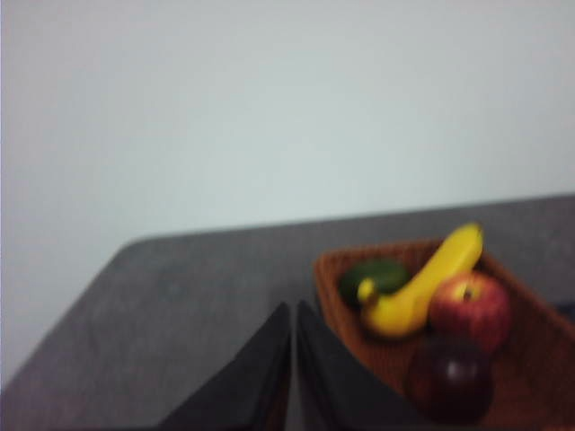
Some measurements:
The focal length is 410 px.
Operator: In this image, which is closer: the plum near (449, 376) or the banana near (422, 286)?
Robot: the plum
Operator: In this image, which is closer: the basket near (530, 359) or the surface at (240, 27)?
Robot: the basket near (530, 359)
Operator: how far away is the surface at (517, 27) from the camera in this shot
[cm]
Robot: 68.3 centimeters
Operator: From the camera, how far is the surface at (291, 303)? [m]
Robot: 0.512 meters
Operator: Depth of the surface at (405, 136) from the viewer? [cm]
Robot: 73.2 centimeters
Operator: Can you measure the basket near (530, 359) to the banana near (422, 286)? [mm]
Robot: 109 millimeters
